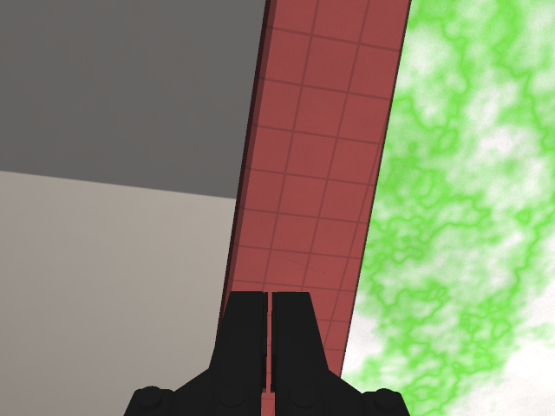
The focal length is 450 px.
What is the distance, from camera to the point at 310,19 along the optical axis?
153 mm

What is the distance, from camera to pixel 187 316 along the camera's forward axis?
47.70 inches

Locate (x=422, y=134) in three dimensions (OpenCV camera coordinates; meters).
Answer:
(0.055, -0.028, 0.172)

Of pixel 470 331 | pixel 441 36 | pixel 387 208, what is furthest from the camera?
pixel 470 331

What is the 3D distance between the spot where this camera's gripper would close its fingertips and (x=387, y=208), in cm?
8.4

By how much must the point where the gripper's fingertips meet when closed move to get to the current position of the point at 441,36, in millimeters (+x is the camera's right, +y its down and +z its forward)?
(59, -87, 37)

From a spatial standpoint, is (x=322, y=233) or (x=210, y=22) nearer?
(x=322, y=233)

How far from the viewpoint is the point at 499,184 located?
185 millimetres

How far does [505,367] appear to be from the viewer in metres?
0.230

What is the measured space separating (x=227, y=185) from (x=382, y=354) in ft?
2.854

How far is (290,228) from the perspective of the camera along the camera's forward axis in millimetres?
186

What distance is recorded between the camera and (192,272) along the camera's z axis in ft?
3.788

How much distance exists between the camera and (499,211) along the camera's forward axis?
190mm

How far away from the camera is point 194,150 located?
3.344 feet

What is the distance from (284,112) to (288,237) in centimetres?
5.2

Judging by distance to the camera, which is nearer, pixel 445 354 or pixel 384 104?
pixel 384 104

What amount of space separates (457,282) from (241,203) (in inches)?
4.12

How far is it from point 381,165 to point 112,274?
1.077 m

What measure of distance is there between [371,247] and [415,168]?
3.8 centimetres

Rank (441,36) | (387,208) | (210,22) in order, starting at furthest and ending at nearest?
(210,22) → (387,208) → (441,36)

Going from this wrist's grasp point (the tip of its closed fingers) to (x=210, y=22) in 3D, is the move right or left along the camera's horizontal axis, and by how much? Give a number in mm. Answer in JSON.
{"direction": "left", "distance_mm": 133}

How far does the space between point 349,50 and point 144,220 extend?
989 millimetres

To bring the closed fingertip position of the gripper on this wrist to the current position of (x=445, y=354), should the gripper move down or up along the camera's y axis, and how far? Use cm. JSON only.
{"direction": "down", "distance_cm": 4.5}

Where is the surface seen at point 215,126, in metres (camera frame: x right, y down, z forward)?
(-0.137, -0.179, 1.001)

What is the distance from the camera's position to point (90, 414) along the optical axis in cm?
132.9

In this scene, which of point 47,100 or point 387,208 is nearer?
point 387,208

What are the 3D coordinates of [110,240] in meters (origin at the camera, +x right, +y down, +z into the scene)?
(-0.404, 0.079, 1.095)
